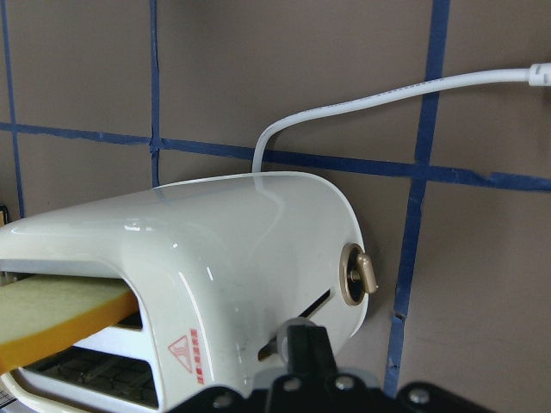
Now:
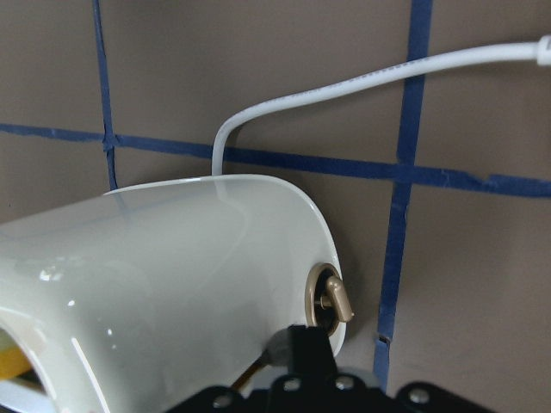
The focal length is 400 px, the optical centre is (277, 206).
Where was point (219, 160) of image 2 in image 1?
[259, 160]
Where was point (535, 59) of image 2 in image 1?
[527, 81]
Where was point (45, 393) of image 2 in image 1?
[141, 327]
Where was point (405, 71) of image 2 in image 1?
[423, 88]
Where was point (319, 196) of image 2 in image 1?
[346, 192]
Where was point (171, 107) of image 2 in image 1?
[217, 115]
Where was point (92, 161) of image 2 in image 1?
[137, 162]
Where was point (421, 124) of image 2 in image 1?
[435, 131]
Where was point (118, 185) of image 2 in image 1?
[160, 182]
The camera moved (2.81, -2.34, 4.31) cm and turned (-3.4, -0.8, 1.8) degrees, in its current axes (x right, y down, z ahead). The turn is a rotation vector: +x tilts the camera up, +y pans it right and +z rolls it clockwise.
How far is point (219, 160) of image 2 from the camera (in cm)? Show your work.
Match in image 1: (259, 160)
Lens distortion: small
With the camera's turn undone = (259, 160) rotated by (3.4, 0.8, -1.8) degrees = (263, 136)
Disparity in x = 263 - 219 = 44 px
Pixels from centre = 263 - 277 = -14 px
Depth = (focal length · move right - pixels from centre · move ahead) / disparity = (400 · 2.81 - (-14) · 4.31) / 44 = (1124 - (-60.34)) / 44 = 1184.34 / 44 = 26.9 cm
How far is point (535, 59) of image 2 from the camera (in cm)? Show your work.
Match in image 1: (527, 81)
Lens distortion: small
With the camera's turn undone = (527, 81) rotated by (3.4, 0.8, -1.8) degrees = (536, 45)
Disparity in y = 45 - 59 = -14 px
Pixels from centre = 45 - 206 = -161 px
Depth = (focal length · move down - pixels from centre · move ahead) / disparity = (400 · (-2.34) - (-161) · 4.31) / (-14) = (-936 - (-693.91)) / (-14) = -242.09 / (-14) = 17.3 cm
